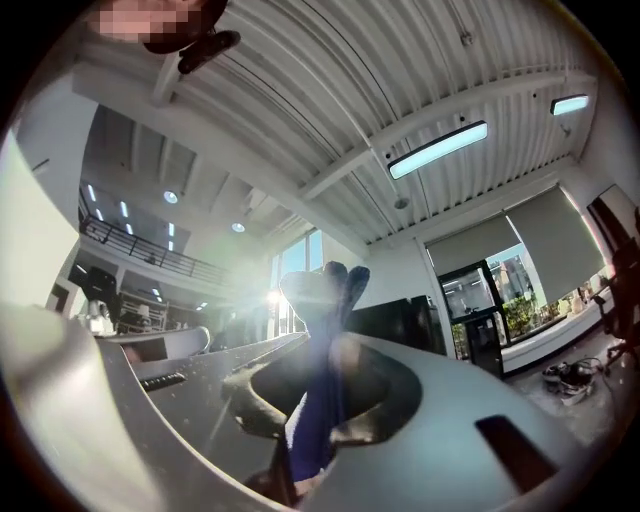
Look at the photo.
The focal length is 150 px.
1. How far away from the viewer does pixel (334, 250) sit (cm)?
400.6 cm.
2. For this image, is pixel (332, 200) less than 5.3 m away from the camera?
Yes.
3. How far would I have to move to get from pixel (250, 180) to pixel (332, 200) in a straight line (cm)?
115.5 cm.
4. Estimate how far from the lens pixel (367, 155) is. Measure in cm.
133.6 cm.
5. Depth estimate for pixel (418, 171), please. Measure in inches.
66.8 in.
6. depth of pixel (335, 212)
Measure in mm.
2356 mm.
